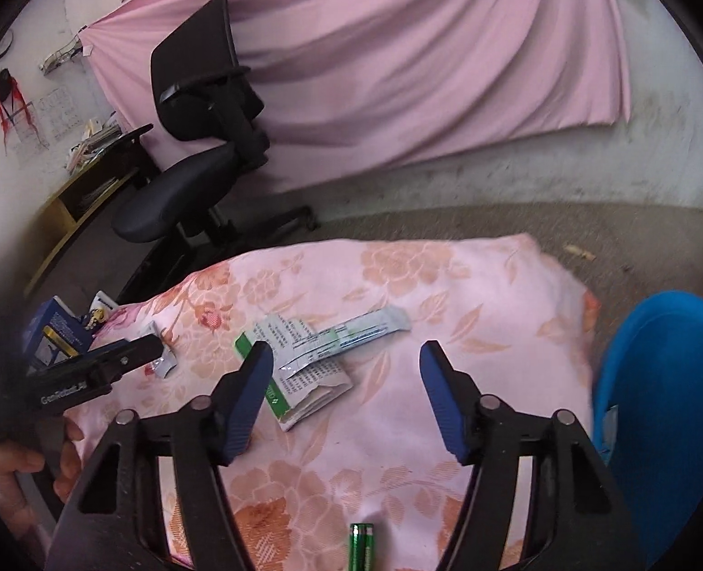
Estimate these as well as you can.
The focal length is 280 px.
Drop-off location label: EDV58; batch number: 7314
(1) For this image, determine the depth of pixel (178,376). I need it in cm. Leave out the unit.
Solution: 16.7
(2) Please report the distance between the lens and pixel (253,242). I need it in cm. Leave out the unit.
Solution: 87.8
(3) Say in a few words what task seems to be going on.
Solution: Picking up small items from a table
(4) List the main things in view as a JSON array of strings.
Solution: ["black office chair", "pink curtain", "floral tablecloth", "green and white packet", "clear slim packet", "green cylinder", "blue bin", "black gripper jaws", "hand", "blue box", "wooden shelf"]
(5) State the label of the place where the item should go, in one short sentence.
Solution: The item should go to the location labelled EDV58.
(6) What's the depth to the spot near (309,373), in cm? Leave out the unit.
Solution: 14.6
(7) Say which is nearer to the lens: pixel (181,379) or pixel (456,368).
Solution: pixel (456,368)
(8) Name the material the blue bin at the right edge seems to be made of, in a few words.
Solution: Smooth plastic
